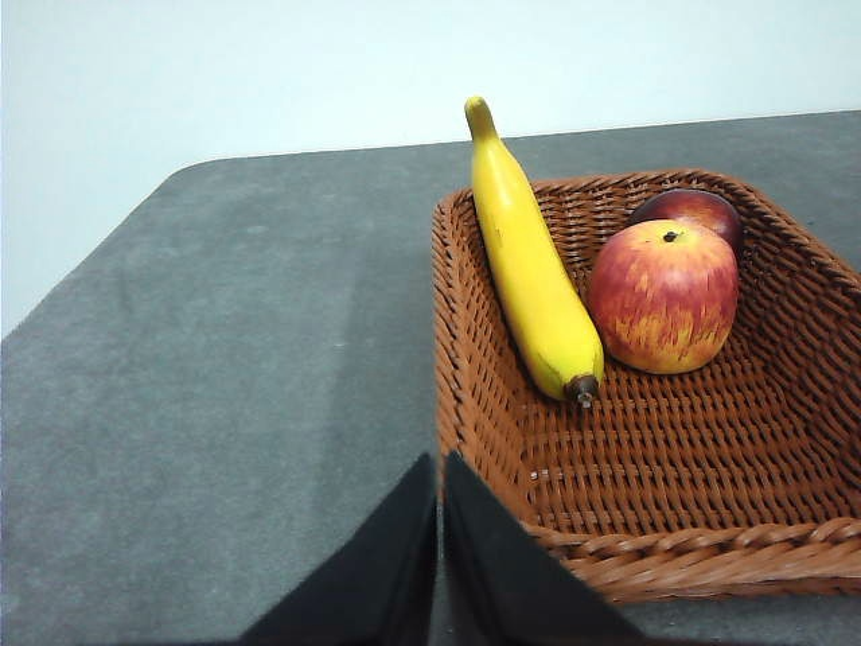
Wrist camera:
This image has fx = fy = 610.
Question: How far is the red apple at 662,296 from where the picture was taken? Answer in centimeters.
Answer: 27.7

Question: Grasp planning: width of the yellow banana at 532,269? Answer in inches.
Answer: 1.5

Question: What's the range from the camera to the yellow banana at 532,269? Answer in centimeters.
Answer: 31.6

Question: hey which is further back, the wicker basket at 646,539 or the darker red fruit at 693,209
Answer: darker red fruit

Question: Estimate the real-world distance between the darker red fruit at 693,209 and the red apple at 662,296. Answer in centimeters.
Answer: 8.4

